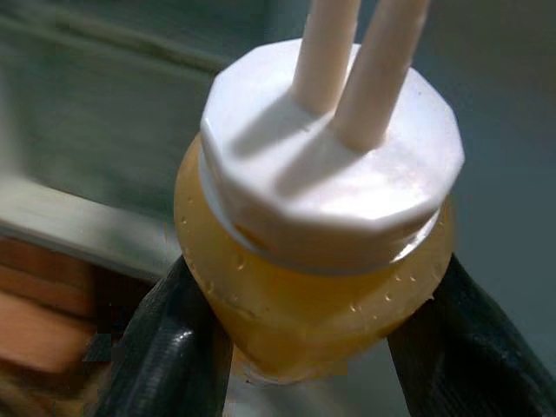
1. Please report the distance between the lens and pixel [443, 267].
The depth is 6.4 cm.
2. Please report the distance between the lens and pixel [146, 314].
The depth is 6.4 cm.
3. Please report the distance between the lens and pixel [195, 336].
The depth is 6.0 cm.
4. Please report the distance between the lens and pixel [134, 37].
The depth is 34.8 cm.
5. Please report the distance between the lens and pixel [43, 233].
The depth is 42.3 cm.
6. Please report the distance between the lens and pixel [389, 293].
The depth is 6.1 cm.
